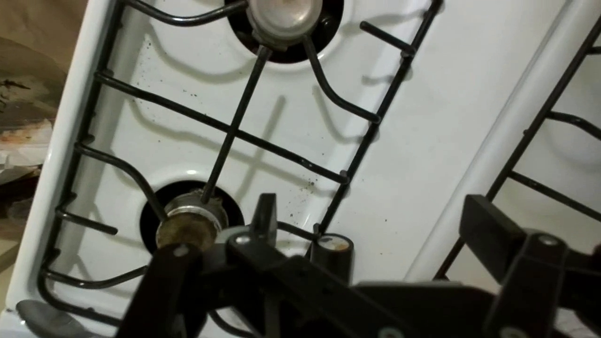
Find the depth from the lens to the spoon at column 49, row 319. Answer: 0.306 metres
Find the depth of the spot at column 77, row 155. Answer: 0.298 metres
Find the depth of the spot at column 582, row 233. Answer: 0.349 metres
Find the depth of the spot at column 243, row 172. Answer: 0.333 metres
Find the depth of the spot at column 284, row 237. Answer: 0.355 metres
